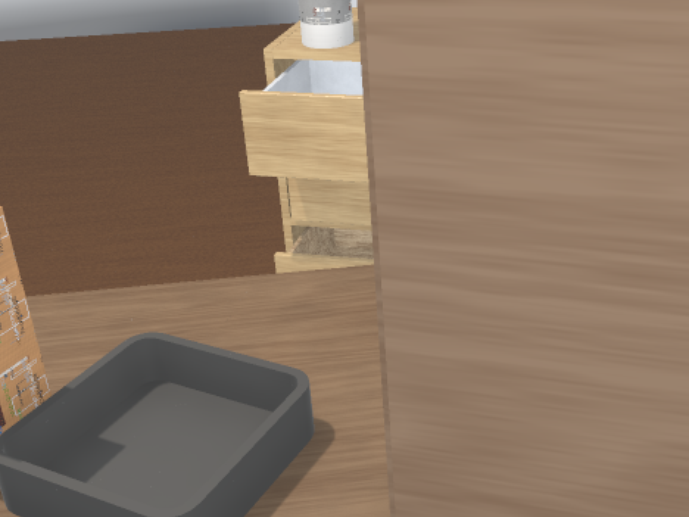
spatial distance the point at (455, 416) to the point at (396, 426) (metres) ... 0.033
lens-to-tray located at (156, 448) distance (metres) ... 0.616
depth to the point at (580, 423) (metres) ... 0.433
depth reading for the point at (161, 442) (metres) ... 0.621
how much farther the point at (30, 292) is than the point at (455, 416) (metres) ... 2.101
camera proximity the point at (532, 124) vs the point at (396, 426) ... point at (532, 124)
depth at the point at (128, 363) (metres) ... 0.662
